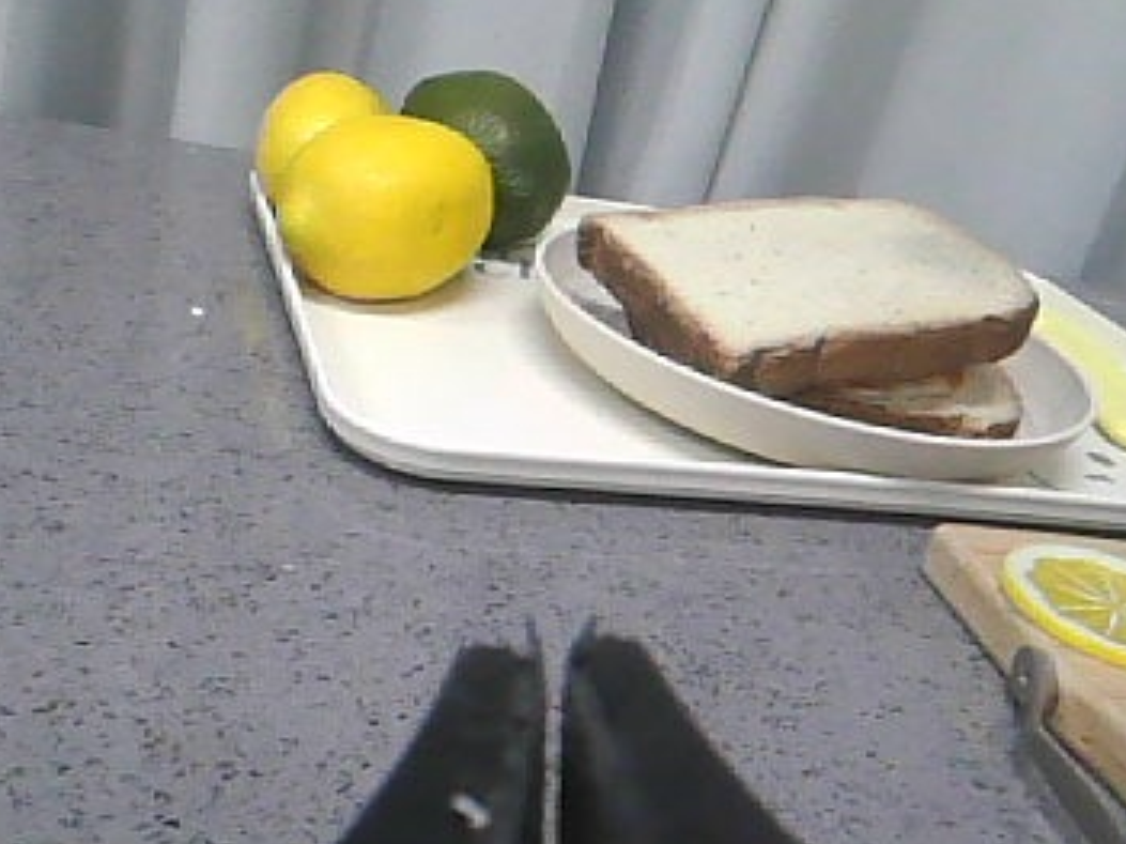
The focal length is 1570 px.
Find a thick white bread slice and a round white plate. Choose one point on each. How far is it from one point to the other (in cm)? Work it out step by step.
Thick white bread slice: pixel (784, 296), depth ≈ 51.4 cm
Round white plate: pixel (777, 431), depth ≈ 46.7 cm
Offset across the image ≈ 4.3 cm
Depth offset = 51.4 − 46.7 = 4.7 cm
Total distance = √(offset across the image² + depth offset²) = √(4.3² + 4.7²) = 6.4 cm
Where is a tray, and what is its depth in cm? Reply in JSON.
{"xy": [450, 386], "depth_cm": 49.8}
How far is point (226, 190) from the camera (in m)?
0.635
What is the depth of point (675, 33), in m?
0.724
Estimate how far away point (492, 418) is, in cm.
48.1
